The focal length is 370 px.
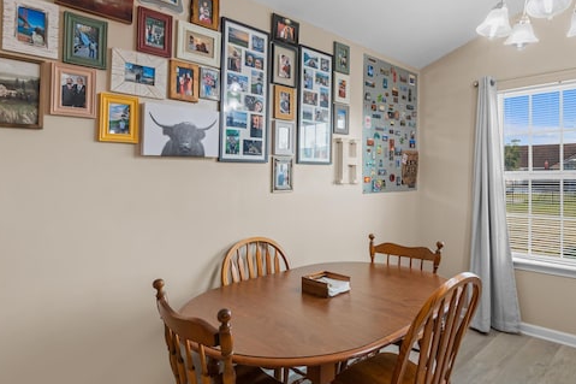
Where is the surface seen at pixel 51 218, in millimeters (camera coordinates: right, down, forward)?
(-965, 104, 1550)

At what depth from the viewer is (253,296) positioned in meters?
1.73

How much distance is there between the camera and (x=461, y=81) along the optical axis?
3.33m

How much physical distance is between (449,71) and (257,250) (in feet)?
8.34

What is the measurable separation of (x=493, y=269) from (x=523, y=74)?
1.63 meters

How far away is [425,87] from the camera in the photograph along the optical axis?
3603 mm

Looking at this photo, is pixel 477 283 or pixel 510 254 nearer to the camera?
pixel 477 283

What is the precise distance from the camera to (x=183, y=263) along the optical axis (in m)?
1.97

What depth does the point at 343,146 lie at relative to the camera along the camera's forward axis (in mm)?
2789

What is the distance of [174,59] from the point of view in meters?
1.87

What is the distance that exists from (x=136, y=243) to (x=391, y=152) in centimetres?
230

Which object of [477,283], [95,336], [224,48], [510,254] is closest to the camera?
[477,283]

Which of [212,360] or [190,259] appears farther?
[190,259]

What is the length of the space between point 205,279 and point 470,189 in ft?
8.12

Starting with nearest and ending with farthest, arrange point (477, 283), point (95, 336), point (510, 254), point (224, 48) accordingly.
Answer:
point (477, 283) < point (95, 336) < point (224, 48) < point (510, 254)

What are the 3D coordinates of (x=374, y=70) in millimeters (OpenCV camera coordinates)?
(730, -1027, 3071)

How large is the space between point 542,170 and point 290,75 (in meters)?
2.26

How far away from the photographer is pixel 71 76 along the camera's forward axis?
1554 millimetres

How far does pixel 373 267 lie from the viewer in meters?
2.30

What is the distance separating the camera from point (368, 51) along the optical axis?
301 cm

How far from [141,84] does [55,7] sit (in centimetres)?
44

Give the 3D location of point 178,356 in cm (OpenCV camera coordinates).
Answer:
(-36, 54, 127)

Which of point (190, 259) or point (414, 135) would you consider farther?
point (414, 135)
